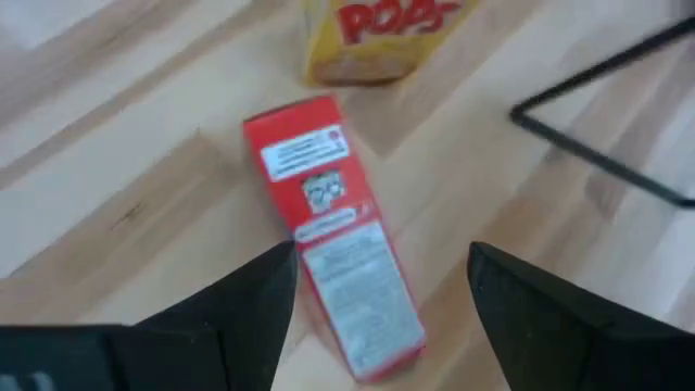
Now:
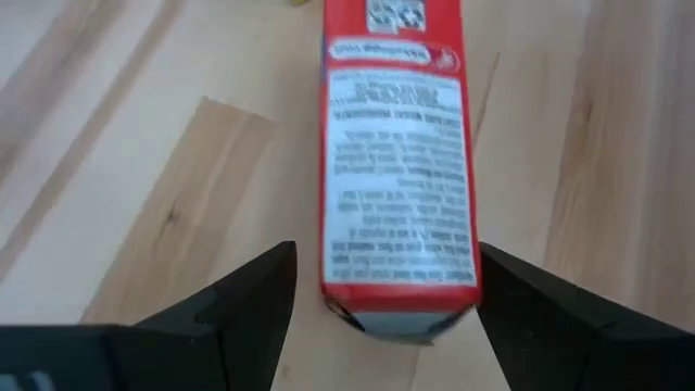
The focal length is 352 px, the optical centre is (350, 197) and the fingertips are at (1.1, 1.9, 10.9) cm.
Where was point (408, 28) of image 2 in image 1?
[336, 198]
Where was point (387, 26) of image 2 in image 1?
[322, 204]
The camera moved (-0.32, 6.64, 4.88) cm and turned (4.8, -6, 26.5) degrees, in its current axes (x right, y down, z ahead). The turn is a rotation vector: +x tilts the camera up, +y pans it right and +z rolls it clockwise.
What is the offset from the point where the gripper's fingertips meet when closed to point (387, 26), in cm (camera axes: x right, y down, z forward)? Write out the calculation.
Match in image 1: (322, 204)
Lens distortion: small
With the camera's turn undone = (322, 204) rotated by (-4.8, 6, -26.5) degrees = (370, 236)
Shift in y = 236 - 26 = 210 px
Pixels from centre = 236 - 197 = 39 px
Depth = (focal length * move down - pixels from centre * move ahead) / shift = (352 * 6.64 - 39 * 4.88) / 210 = (2337.28 - 190.32) / 210 = 2146.96 / 210 = 10.2 cm
Right of the camera = (x - centre x) * depth / focal length = (387 - 350) * 10.2 / 352 = 1.1 cm
Down from the camera = (y - centre y) * depth / focal length = (26 - 197) * 10.2 / 352 = -5.0 cm
Offset = (right, down, depth) - fingertips = (1.1, -5.0, 10.2) - (1.1, 1.9, 10.9) = (0.0, -6.9, -0.7) cm
Between the fingers? no
